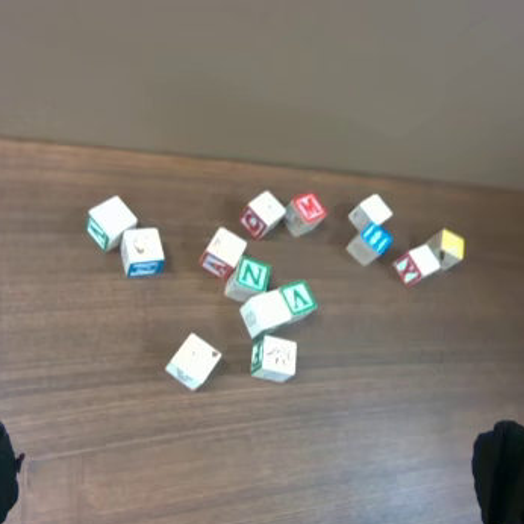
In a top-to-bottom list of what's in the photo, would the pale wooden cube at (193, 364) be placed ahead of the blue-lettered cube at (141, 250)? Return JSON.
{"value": "no"}
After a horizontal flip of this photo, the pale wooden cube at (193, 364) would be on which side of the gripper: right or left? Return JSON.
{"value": "right"}
